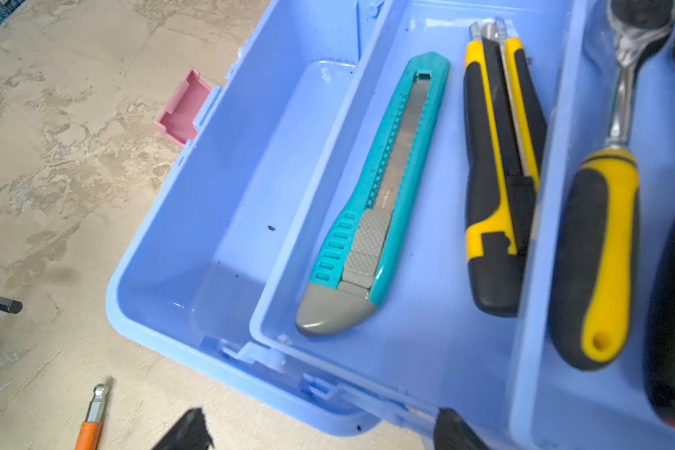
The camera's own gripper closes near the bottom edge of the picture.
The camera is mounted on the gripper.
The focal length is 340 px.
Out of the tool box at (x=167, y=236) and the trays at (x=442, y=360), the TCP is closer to the trays.
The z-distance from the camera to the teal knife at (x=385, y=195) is 0.158 metres.
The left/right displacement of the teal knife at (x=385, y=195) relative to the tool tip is 0.033 metres to the right.
